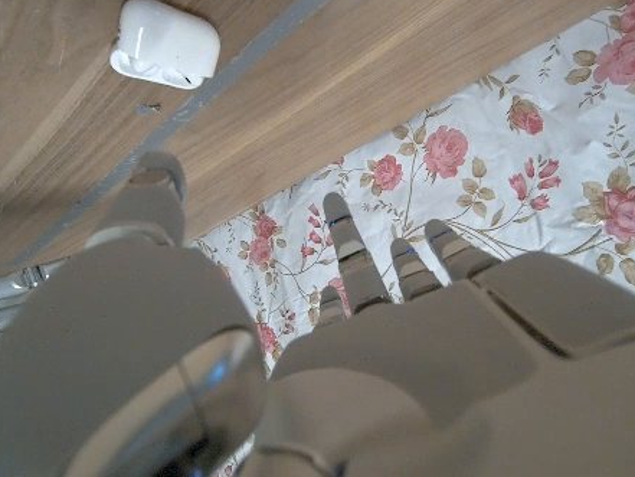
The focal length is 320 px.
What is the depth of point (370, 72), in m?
0.33
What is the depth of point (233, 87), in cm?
28.5
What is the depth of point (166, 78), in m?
0.22
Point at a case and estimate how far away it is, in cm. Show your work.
Location: (164, 42)
Edge pixels: (158, 82), (175, 8)
Span in the image = √((175 − 158)² + (82 − 8)²) = 76 px
Real span ≈ 4.7 cm
Distance from the camera = focal length × real span / span in the image = 320 × 4.7 / 76 = 19.8 cm
